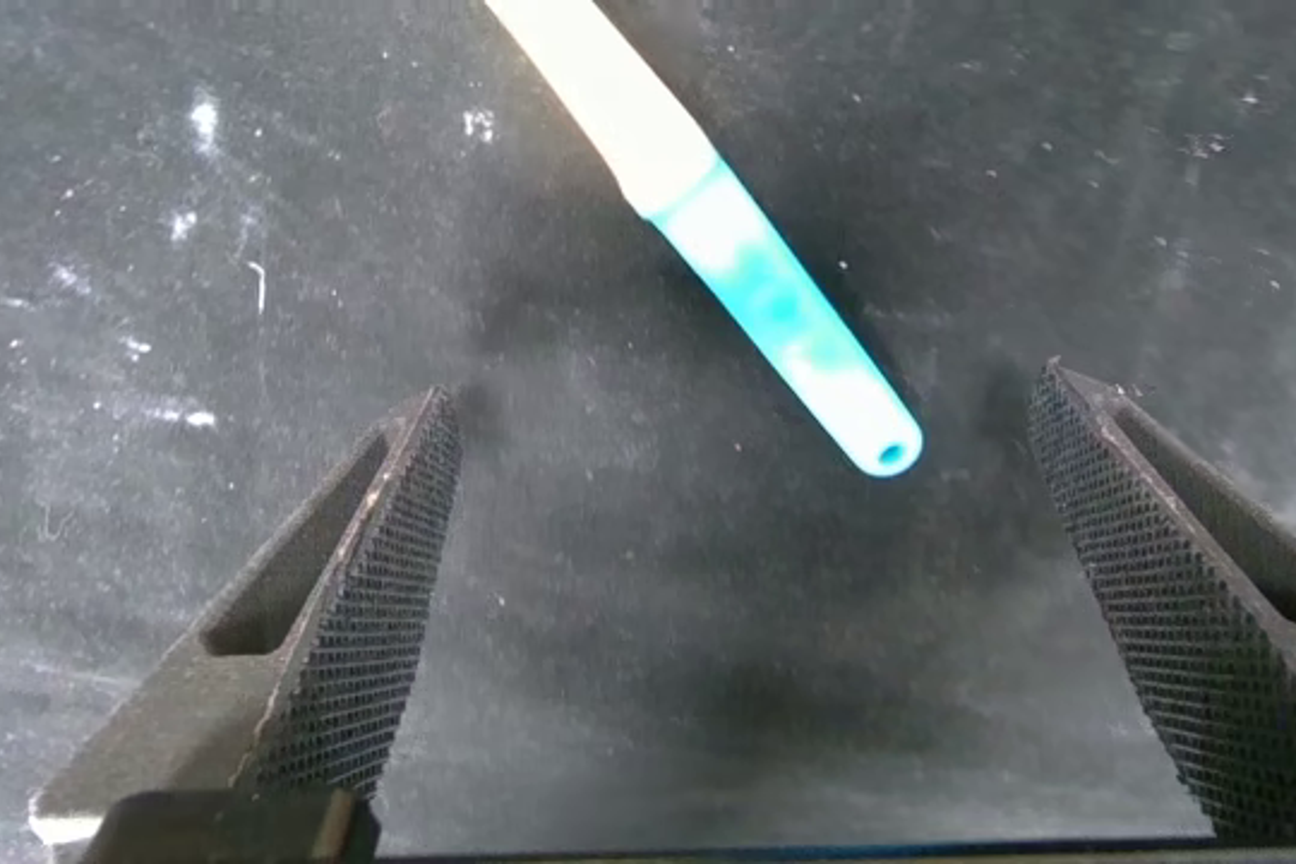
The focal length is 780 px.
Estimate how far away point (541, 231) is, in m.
0.127
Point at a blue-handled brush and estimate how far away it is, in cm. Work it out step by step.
Pixel: (682, 188)
Endpoints: (680, 249), (750, 195)
Apparent size = √((750 − 680)² + (249 − 195)²) = 88 px
True size ≈ 1.4 cm
Distance = focal length × true size ÷ apparent size = 780 × 1.4 ÷ 88 = 12.4 cm
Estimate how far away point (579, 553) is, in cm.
15.7
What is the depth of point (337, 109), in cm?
11.6
